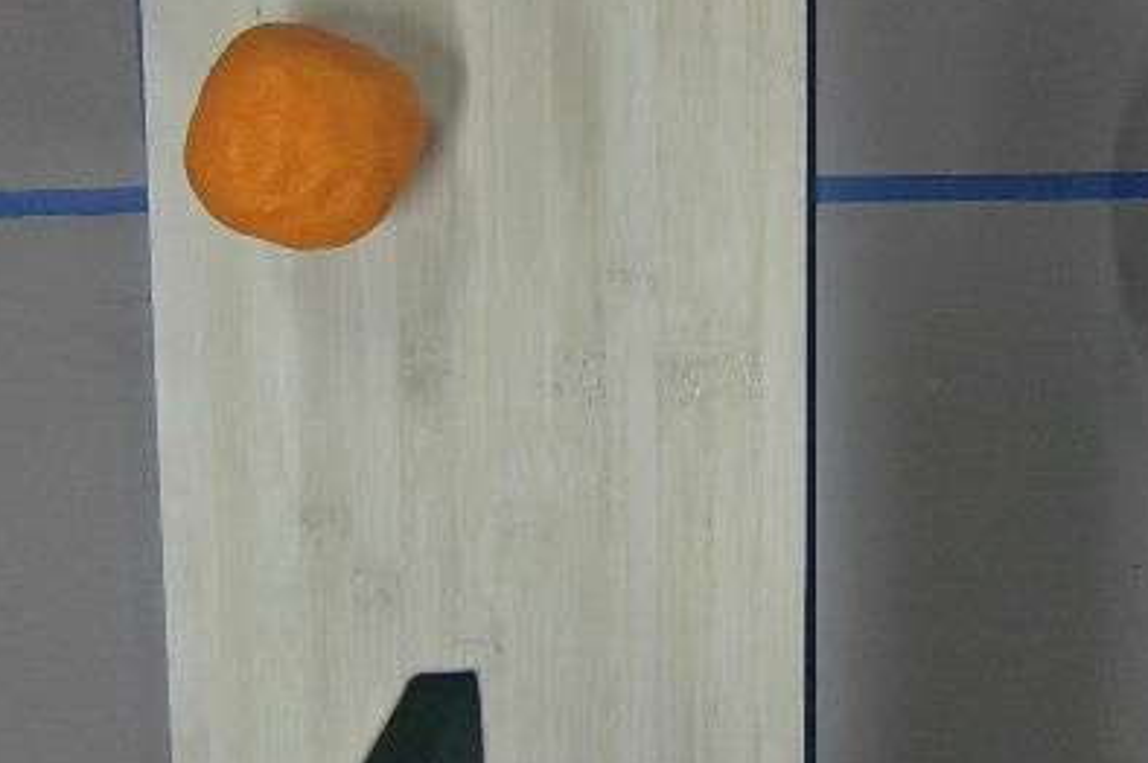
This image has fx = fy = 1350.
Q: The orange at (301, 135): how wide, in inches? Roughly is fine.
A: 3 in
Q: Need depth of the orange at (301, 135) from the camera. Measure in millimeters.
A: 423 mm
